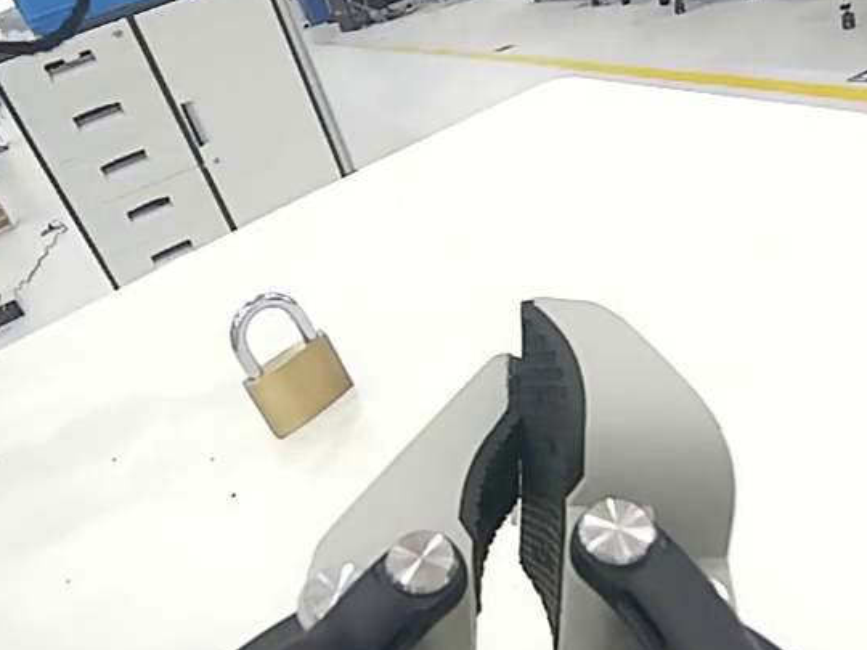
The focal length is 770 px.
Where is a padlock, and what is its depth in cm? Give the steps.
Position in the image: (310, 373)
Edge pixels: (245, 382), (325, 334)
Size in the image = √((325 − 245)² + (382 − 334)²) = 93 px
True size ≈ 4.3 cm
Distance = focal length × true size / size in the image = 770 × 4.3 / 93 = 35.6 cm
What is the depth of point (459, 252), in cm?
46.4
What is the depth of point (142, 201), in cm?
239.0
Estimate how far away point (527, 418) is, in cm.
11.7
